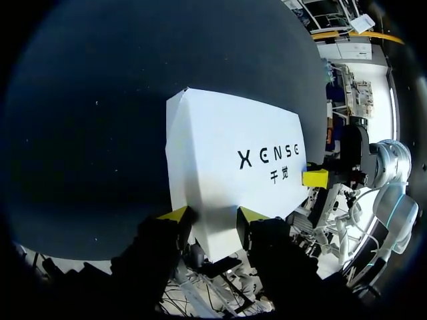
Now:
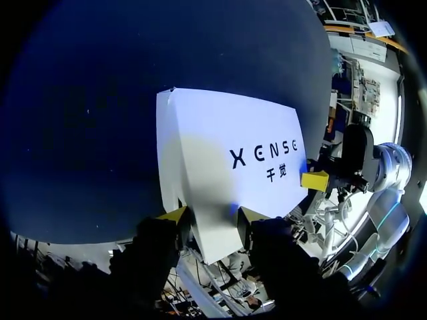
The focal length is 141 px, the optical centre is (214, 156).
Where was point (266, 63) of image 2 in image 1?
[265, 70]
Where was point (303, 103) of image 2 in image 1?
[302, 109]
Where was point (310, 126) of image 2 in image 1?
[310, 132]
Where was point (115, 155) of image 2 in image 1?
[122, 154]
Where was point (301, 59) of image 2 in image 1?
[295, 67]
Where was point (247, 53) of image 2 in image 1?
[247, 61]
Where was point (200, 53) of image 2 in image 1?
[206, 58]
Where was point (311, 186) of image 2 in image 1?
moved
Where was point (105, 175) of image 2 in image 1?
[109, 176]
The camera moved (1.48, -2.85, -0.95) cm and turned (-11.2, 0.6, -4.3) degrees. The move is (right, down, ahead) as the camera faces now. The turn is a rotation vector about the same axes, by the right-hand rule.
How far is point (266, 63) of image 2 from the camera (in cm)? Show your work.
In image 1: (265, 70)
Lens distortion: too large to triangulate
Depth ≈ 17.5 cm
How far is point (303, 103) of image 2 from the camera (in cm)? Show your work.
In image 1: (302, 109)
Lens distortion: too large to triangulate
Depth ≈ 28.2 cm
